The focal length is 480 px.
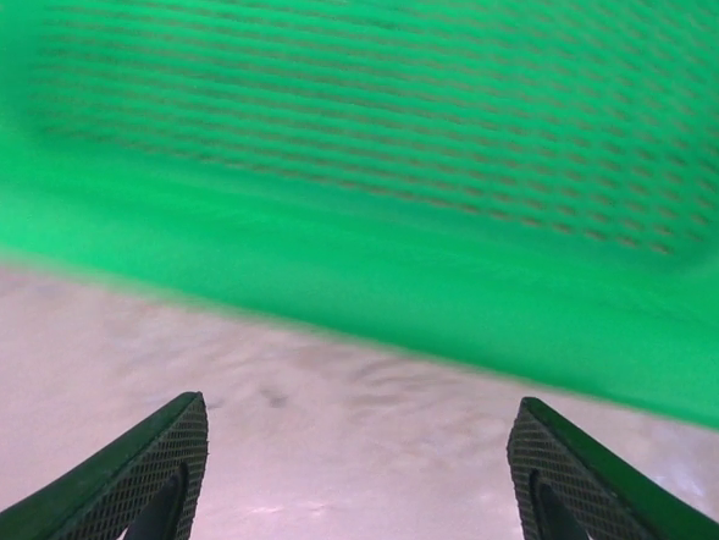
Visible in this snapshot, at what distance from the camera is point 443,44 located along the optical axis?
0.191 metres

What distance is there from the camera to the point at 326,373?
18.8cm

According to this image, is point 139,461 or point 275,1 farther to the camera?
point 275,1

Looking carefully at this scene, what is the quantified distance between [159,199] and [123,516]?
15.5 centimetres

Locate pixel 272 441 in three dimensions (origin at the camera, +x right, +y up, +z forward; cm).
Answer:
(-3.4, -6.6, 18.8)

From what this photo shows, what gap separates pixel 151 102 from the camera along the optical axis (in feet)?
0.669

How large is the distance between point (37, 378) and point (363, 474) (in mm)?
141

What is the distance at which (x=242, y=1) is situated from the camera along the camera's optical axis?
0.202 m

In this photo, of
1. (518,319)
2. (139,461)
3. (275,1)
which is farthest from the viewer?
(275,1)

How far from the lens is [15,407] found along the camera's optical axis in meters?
0.199

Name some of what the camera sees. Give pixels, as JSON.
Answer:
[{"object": "green plastic mesh basket", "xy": [359, 249]}]

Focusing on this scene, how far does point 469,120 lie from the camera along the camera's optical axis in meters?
0.187

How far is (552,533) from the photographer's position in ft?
0.272

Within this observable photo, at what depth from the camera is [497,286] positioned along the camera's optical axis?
182 millimetres

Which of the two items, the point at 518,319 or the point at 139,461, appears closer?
the point at 139,461

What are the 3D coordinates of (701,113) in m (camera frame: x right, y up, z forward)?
(0.129, 0.059, 0.179)

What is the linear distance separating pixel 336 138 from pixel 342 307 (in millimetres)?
68

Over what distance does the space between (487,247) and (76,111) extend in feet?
0.611
